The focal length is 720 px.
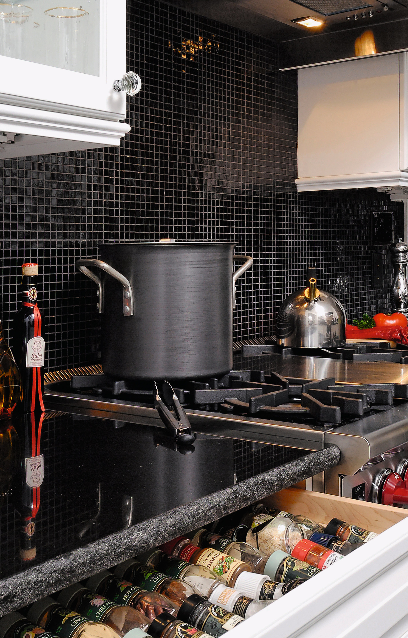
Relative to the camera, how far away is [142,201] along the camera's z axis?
177cm

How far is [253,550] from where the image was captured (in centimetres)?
97

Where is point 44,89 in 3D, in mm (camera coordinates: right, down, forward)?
(-237, -341, 1056)

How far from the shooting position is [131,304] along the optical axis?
4.38 feet

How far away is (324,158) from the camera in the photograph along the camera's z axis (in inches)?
91.3

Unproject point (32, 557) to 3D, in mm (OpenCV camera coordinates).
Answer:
(-165, 229, 698)

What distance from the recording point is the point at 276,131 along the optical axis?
2.27 metres

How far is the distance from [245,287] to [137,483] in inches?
49.2

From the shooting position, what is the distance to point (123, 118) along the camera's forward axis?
4.56ft

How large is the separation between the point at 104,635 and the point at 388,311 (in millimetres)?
2370

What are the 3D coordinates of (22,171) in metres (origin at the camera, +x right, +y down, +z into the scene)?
(-0.37, -0.30, 1.47)

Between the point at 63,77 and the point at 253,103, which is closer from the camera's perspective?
the point at 63,77

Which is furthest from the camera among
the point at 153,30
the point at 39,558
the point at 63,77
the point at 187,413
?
the point at 153,30

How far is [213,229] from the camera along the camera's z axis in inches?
79.1

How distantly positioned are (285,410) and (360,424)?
0.43ft

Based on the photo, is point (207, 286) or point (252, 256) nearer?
point (207, 286)

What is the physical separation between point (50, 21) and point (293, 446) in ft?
2.54

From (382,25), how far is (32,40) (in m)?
1.23

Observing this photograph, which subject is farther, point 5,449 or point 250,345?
point 250,345

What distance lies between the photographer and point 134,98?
176 centimetres

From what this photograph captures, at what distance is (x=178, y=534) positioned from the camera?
2.69 ft

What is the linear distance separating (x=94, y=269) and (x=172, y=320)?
0.95 feet

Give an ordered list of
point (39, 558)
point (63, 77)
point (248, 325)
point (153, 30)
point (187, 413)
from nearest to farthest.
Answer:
point (39, 558)
point (63, 77)
point (187, 413)
point (153, 30)
point (248, 325)
